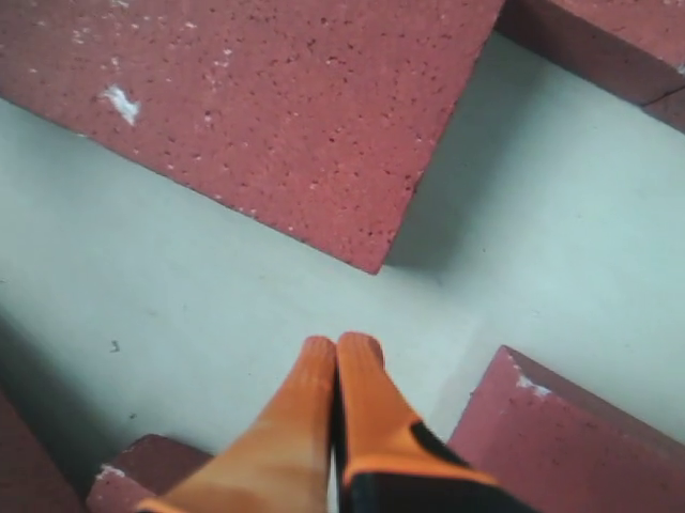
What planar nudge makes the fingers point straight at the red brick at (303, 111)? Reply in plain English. Depth aside, aligning with the red brick at (303, 111) needs a move of 1.3 cm left and 4.5 cm up.
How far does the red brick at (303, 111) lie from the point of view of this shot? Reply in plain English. The depth at the red brick at (303, 111) is 20.2 cm.
